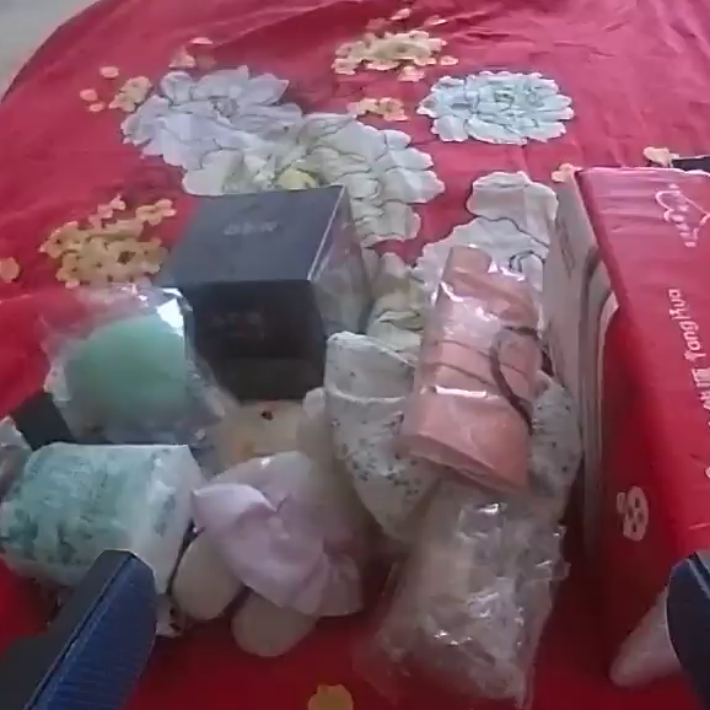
> need width of the plush toy located at (286, 537)
Tell me briefly.
About 0.063 m across.
> Which of the plush toy located at (286, 537) or the green ball is the shorter distance from the camera? Answer in a sentence.
It's the plush toy.
